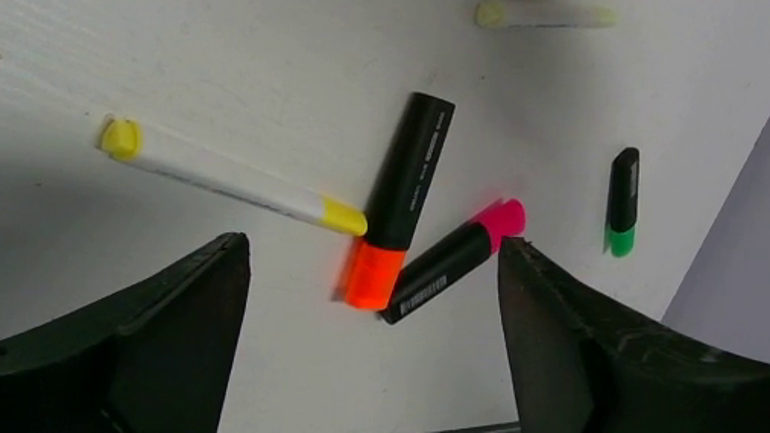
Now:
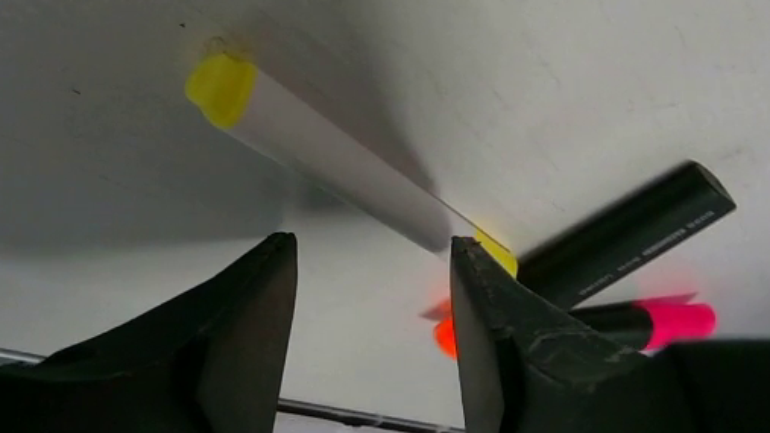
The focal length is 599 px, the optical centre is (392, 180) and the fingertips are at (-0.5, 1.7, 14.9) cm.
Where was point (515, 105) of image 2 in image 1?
[288, 94]
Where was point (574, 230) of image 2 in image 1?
[383, 173]
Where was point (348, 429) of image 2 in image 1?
out of view
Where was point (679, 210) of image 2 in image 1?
[426, 121]
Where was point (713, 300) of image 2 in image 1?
[514, 194]
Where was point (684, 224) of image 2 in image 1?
[434, 128]
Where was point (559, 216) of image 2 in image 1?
[365, 166]
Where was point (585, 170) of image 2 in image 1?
[358, 124]
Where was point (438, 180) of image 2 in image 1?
[277, 166]
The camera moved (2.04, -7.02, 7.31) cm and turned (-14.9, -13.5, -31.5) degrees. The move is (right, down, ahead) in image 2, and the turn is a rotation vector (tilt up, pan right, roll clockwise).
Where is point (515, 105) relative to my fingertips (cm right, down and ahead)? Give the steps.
Match in image 1: (288, 94)
Lens distortion: small
Corrected for the turn = (288, 94) rotated by (14.9, 13.5, 31.5) degrees = (531, -74)
Shift in y = -74 - 105 = -179 px
Pixels from centre = -74 - 180 = -254 px
Depth = (focal length * move down - pixels from centre * move ahead) / shift = (599 * (-7.02) - (-254) * 7.31) / (-179) = (-4204.98 - (-1856.74)) / (-179) = -2348.24 / (-179) = 13.1 cm
Right of the camera = (x - centre x) * depth / focal length = (515 - 392) * 13.1 / 599 = 2.7 cm
Down from the camera = (y - centre y) * depth / focal length = (105 - 180) * 13.1 / 599 = -1.6 cm
From the fingertips = (right, down, depth) - fingertips = (2.7, -1.6, 13.1) - (-0.5, 1.7, 14.9) = (3.2, -3.3, -1.8) cm
Between the fingers? no
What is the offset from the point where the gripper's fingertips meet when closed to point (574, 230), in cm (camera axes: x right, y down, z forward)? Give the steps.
Match in image 1: (383, 173)
Lens distortion: small
Corrected for the turn = (383, 173) rotated by (14.9, 13.5, 31.5) degrees = (571, 54)
Shift in y = 54 - 230 = -176 px
Pixels from centre = 54 - 180 = -126 px
Depth = (focal length * move down - pixels from centre * move ahead) / shift = (599 * (-7.02) - (-126) * 7.31) / (-176) = (-4204.98 - (-921.06)) / (-176) = -3283.92 / (-176) = 18.7 cm
Right of the camera = (x - centre x) * depth / focal length = (574 - 392) * 18.7 / 599 = 5.7 cm
Down from the camera = (y - centre y) * depth / focal length = (230 - 180) * 18.7 / 599 = 1.6 cm
From the fingertips = (right, down, depth) - fingertips = (5.7, 1.6, 18.7) - (-0.5, 1.7, 14.9) = (6.2, -0.1, 3.8) cm
Between the fingers? no
